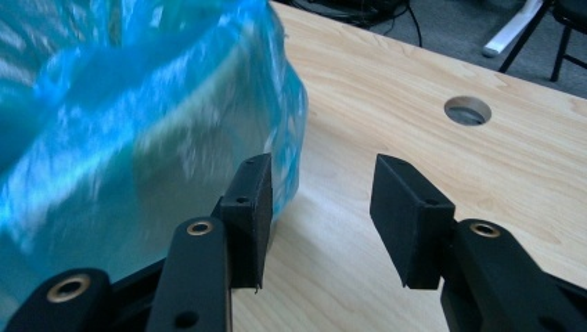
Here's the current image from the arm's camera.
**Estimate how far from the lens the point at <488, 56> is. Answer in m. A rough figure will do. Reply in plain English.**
Along the camera's viewing axis, the point at <488, 56> is 1.32 m out.

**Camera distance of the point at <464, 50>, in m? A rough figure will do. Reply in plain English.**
The camera is separated from the point at <464, 50> by 1.38 m.

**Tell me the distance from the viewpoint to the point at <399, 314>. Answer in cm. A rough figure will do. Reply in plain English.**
Measured from the camera, the point at <399, 314> is 23 cm away.

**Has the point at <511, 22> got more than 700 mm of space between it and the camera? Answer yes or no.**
yes

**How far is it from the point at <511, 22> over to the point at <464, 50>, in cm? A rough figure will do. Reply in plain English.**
Straight-line distance, the point at <511, 22> to the point at <464, 50>: 26 cm.

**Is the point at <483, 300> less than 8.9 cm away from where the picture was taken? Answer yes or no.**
yes

